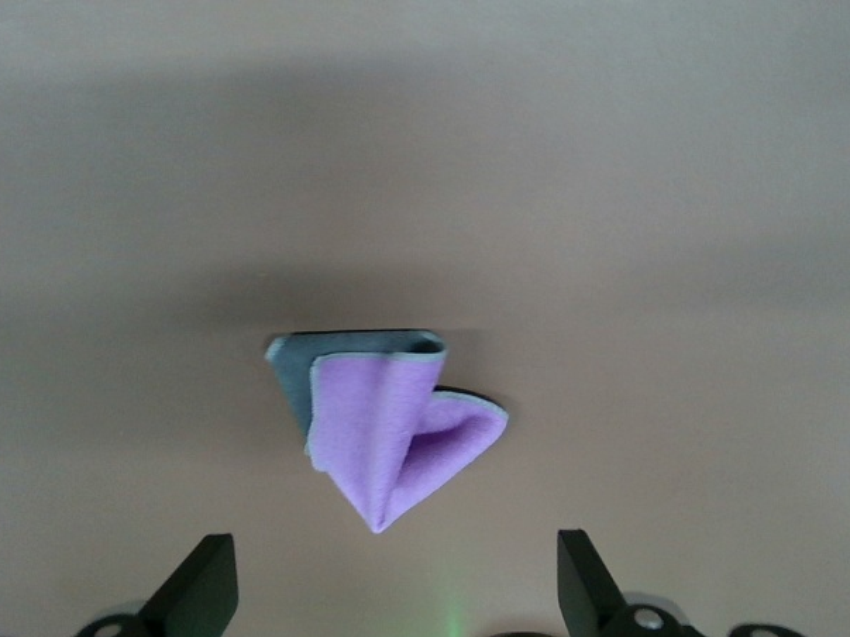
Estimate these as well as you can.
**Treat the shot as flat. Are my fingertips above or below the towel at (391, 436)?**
below

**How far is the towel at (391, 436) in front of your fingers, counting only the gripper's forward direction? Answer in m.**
0.182

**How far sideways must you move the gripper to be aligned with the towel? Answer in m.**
left 0.016

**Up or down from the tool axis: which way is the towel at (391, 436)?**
down

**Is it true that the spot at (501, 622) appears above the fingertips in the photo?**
no

